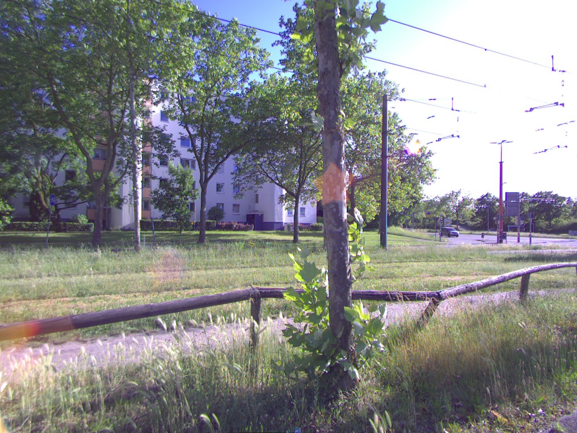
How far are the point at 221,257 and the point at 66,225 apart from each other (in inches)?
1135

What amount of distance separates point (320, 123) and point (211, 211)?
44407mm

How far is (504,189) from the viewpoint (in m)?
49.6

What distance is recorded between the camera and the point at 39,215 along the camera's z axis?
32.9 m

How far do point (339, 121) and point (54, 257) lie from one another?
12.2 meters

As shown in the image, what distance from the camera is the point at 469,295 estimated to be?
745 cm

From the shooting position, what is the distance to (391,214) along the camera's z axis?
66949 mm

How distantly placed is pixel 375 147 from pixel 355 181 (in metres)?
6.21

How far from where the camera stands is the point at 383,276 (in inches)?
369

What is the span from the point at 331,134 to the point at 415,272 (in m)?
8.83

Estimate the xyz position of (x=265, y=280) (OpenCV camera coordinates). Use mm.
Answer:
(-543, 1444, 8352)

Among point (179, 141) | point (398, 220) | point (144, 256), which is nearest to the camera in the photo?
point (144, 256)

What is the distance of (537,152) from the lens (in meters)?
20.0

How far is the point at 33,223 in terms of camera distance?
1247 inches

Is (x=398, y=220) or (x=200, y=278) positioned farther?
(x=398, y=220)

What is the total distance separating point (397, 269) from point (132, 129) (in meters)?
10.5

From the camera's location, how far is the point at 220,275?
8493mm

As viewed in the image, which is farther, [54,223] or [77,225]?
[77,225]

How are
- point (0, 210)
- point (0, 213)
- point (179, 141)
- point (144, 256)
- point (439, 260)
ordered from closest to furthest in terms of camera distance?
point (144, 256), point (439, 260), point (0, 210), point (0, 213), point (179, 141)

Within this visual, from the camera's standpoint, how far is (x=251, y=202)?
52825 millimetres

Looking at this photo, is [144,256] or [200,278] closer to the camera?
[200,278]

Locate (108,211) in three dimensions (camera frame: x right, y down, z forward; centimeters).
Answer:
(-2019, -53, 3865)

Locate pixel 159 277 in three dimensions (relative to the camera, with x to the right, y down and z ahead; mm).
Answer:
(-2904, 1315, 7848)
